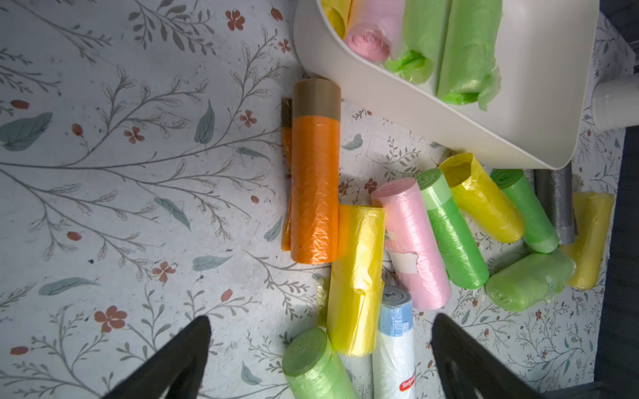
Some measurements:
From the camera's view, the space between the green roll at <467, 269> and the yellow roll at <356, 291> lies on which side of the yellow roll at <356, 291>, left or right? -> right
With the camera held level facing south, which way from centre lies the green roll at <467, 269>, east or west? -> west
